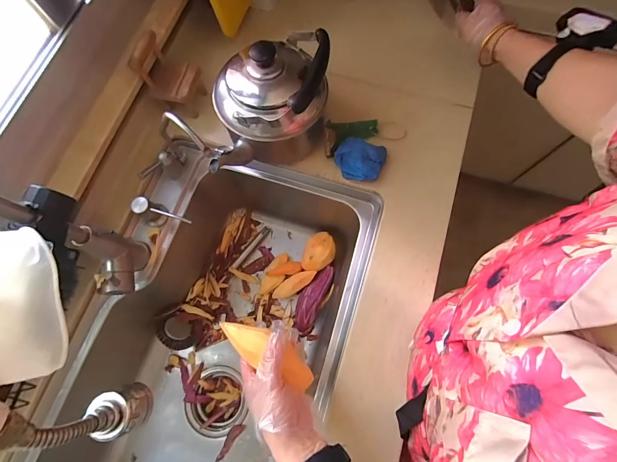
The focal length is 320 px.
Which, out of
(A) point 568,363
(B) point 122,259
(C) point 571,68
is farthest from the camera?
(B) point 122,259

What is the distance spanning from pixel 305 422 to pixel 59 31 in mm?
612

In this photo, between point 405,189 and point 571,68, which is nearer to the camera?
point 571,68

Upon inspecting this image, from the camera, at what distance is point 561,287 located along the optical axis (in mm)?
202

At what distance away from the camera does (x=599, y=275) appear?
18.9 cm

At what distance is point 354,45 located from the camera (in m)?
0.768

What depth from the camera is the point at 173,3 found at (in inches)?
22.87

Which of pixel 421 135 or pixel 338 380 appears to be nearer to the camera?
pixel 338 380

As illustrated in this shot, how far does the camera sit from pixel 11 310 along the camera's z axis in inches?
9.59

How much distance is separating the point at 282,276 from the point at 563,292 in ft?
1.841

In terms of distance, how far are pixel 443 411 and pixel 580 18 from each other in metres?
0.496

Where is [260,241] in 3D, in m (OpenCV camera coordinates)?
(-0.119, 0.025, 0.776)

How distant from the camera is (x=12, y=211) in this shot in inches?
12.81

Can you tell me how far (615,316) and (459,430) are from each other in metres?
0.119

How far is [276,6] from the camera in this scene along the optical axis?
69.9 cm

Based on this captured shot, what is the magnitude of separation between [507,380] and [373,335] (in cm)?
30.3

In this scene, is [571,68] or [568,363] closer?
[568,363]

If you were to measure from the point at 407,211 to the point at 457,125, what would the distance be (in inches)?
7.94

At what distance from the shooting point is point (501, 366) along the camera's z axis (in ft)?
0.702

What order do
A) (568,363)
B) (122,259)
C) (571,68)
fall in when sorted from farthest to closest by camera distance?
1. (122,259)
2. (571,68)
3. (568,363)

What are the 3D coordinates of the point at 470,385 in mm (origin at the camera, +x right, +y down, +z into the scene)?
(118, 113, 230)

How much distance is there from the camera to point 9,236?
0.253 meters

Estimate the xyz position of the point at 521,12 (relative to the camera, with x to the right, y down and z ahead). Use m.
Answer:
(0.473, -0.487, 0.702)
